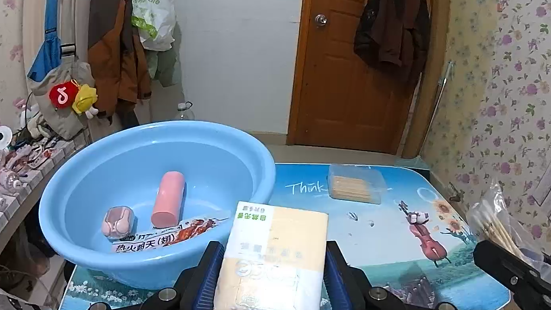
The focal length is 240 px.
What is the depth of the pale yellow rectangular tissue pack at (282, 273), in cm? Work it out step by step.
Real size ≈ 4.4 cm
Edge pixels: (222, 263), (322, 280)
Size in the image = sqrt((322 - 222)^2 + (280 - 263)^2) = 101 px
Depth = focal length * real size / size in the image = 240 * 4.4 / 101 = 10.5 cm
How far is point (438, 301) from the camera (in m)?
0.212
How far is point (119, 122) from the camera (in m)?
1.086
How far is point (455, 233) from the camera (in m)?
0.310
